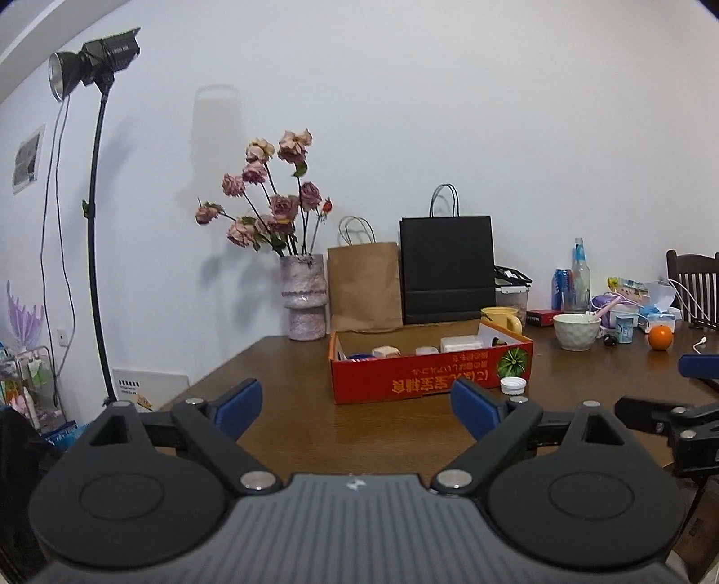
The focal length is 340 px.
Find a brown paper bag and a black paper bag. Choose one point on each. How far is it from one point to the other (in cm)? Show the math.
Brown paper bag: at (363, 274), depth ≈ 93.9 cm
Black paper bag: at (448, 254), depth ≈ 86.6 cm
Gap across the image ≈ 23.0 cm
Depth gap = 93.9 - 86.6 = 7.3 cm
Total distance = √(gap across the image² + depth gap²) = √(23.0² + 7.3²) = 24.1 cm
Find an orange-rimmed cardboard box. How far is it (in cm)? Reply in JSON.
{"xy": [408, 376], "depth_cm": 47.8}
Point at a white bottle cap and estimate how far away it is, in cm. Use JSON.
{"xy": [512, 386], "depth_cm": 45.4}
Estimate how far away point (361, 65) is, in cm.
91.9
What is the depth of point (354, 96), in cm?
93.5
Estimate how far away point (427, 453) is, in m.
0.33
